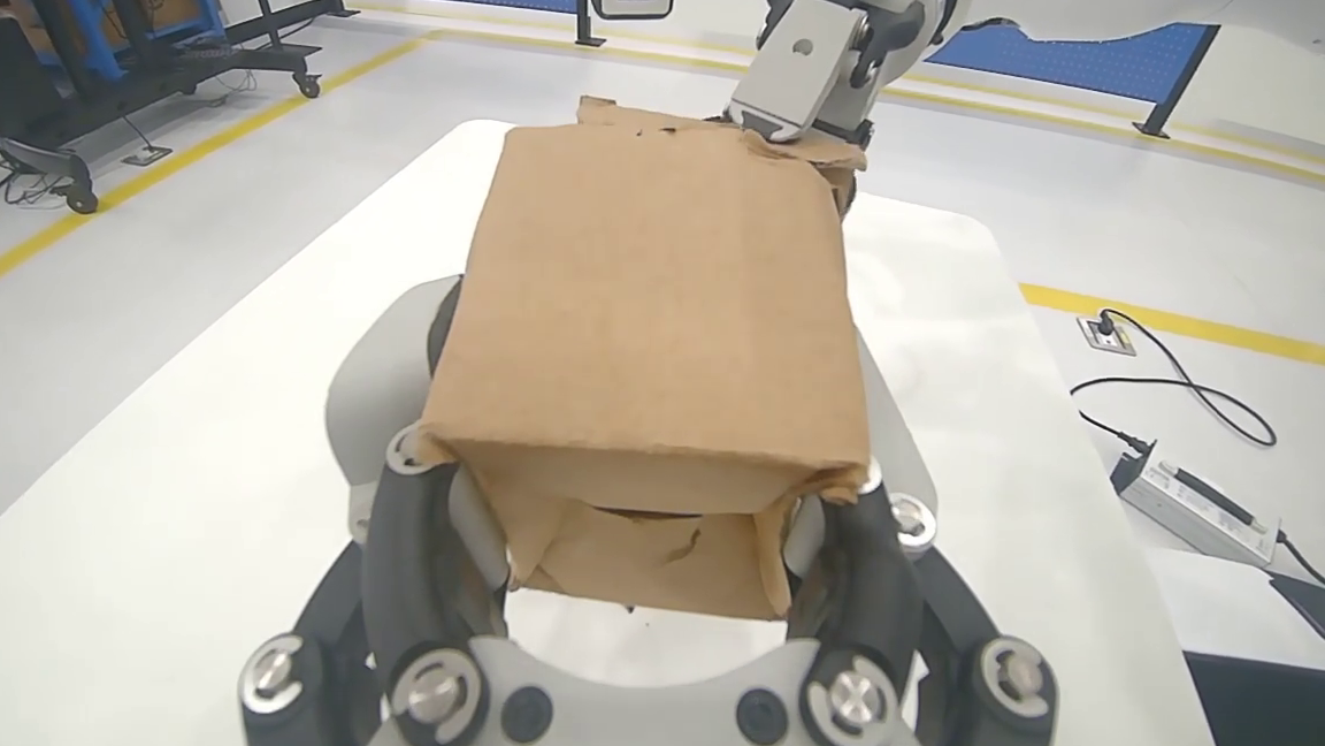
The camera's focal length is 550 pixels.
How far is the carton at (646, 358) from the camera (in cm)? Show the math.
Actual size ≈ 7.4 cm
Opposite edges: (451, 322), (867, 400)
Apparent size = √((867 - 451)² + (400 - 322)²) = 423 px
Depth = focal length × actual size / apparent size = 550 × 7.4 / 423 = 9.6 cm
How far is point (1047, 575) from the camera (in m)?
0.285
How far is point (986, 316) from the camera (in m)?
0.454
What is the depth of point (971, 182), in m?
2.022
